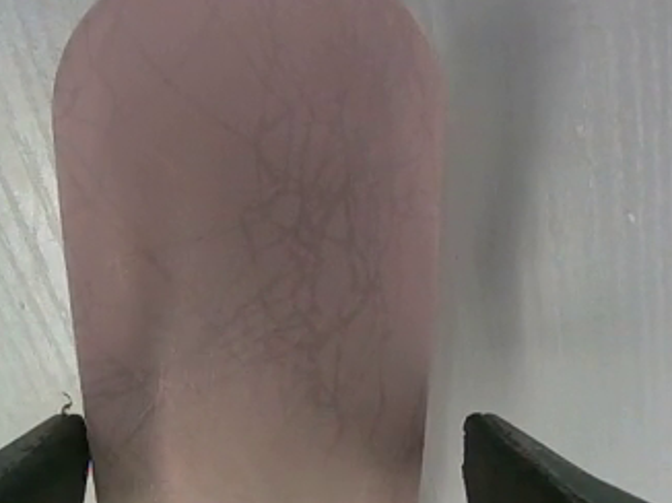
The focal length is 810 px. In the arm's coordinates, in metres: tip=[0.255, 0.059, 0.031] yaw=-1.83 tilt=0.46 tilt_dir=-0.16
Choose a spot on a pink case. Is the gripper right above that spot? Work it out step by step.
Pink case: pixel (244, 339)
Where the gripper would land: (274, 429)
Error right in the image ≈ -0.004 m
Error up in the image ≈ 0.025 m
Image right, in the arm's axes = (cos(yaw), sin(yaw)) = (cos(-1.83), sin(-1.83)) = (-0.256, -0.967)
Image up, in the arm's axes = (-sin(yaw), cos(yaw)) = (0.967, -0.256)
Move = error right * image right + error up * image up = -0.004 * (-0.256, -0.967) + 0.025 * (0.967, -0.256) = (0.025, -0.003) m
New position = tip + move = (0.255, 0.059) + (0.025, -0.003) = (0.280, 0.056) m
Length of the move = sqrt(0.025^2 + (-0.003)^2) = 0.025 m
Lined up (within 0.02 m)? 0.025 >= 0.02, so no
